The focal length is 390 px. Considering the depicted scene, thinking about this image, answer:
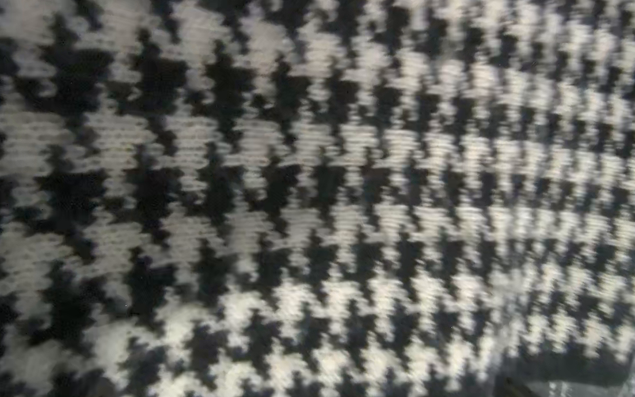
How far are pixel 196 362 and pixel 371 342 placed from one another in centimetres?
7.2

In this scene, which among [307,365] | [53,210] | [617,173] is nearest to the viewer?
[53,210]

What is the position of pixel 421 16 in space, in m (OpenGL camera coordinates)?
(0.038, 0.063, -0.140)

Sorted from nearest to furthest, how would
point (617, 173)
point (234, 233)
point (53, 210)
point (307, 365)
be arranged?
1. point (53, 210)
2. point (234, 233)
3. point (307, 365)
4. point (617, 173)

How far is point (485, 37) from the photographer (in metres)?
0.155

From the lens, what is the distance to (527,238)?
0.626 ft

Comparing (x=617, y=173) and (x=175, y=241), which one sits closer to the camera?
(x=175, y=241)

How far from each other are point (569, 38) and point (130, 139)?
189 mm

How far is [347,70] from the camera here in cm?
13.3

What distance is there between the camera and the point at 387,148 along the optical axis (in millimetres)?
147

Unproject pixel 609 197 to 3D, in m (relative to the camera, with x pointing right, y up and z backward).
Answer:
(0.156, 0.001, -0.211)

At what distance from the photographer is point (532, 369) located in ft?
0.736

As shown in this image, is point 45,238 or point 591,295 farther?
point 591,295

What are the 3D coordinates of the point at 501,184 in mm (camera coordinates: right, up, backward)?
(82, 6, -174)

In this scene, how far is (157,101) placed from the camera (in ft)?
0.364

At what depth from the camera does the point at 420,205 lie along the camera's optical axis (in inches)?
6.28

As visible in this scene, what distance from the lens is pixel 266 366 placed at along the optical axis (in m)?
0.146

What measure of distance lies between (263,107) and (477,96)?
0.091 m

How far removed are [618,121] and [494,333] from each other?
11.9 cm

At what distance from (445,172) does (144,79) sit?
0.117 metres

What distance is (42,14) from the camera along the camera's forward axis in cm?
9.4

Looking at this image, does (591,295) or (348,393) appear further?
(591,295)

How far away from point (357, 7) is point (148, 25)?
6.7 cm
